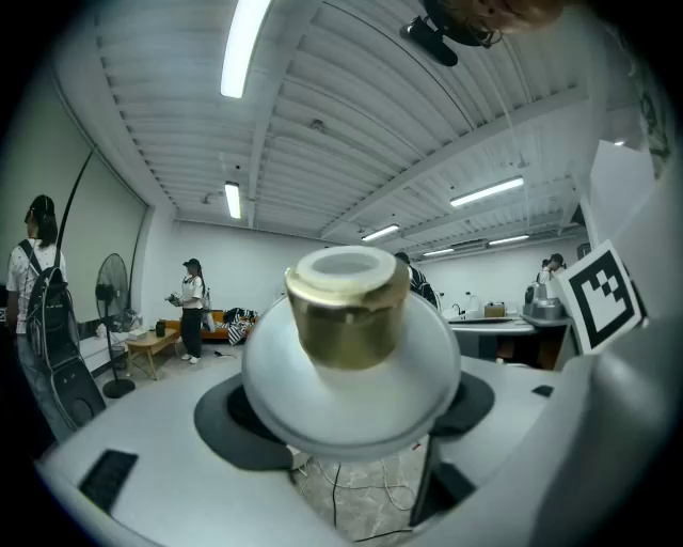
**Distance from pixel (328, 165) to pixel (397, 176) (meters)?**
1.0 meters

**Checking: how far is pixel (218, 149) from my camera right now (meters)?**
1.4 meters

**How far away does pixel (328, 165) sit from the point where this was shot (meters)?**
1.9 meters

